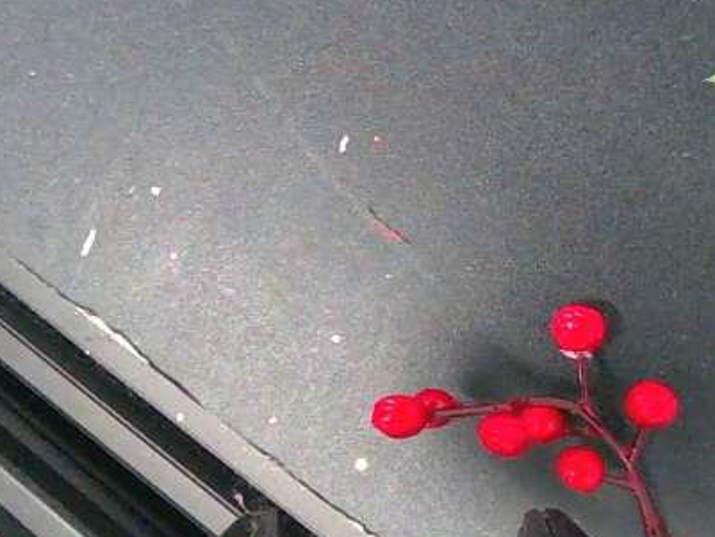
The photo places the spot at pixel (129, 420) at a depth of 0.168 metres.
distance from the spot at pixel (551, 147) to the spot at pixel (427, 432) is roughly 0.061 metres
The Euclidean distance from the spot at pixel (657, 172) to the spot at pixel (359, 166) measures 0.056 metres.
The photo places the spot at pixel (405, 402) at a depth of 0.118 metres.
